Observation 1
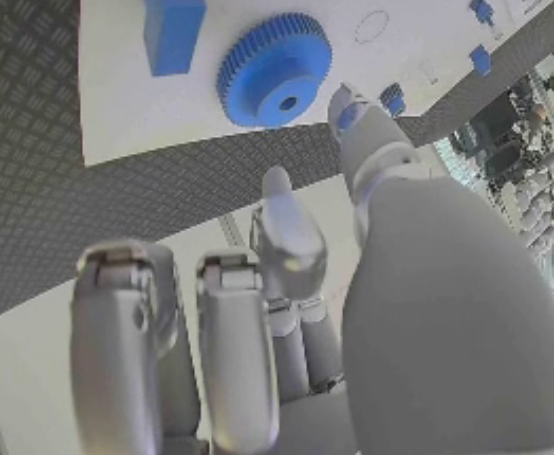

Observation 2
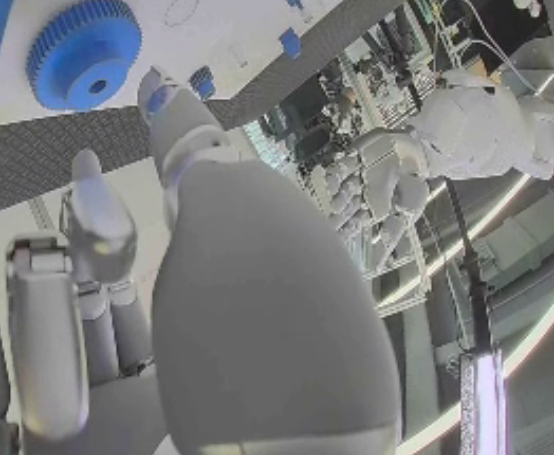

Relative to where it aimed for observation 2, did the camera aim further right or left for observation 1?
left

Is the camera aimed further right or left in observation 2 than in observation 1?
right

